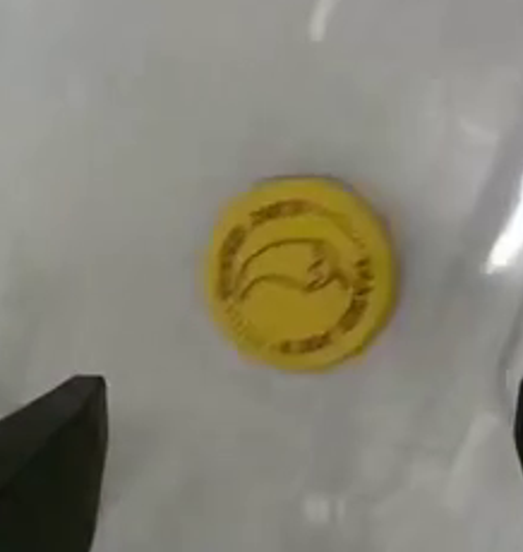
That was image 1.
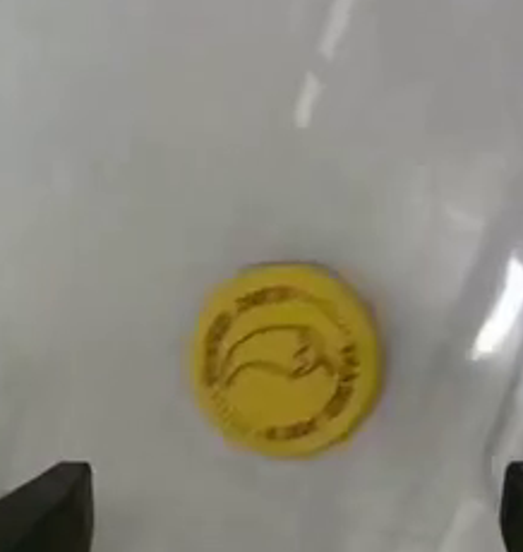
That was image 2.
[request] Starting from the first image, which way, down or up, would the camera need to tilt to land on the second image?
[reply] up
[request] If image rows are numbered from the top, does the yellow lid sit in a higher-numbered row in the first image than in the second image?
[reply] no
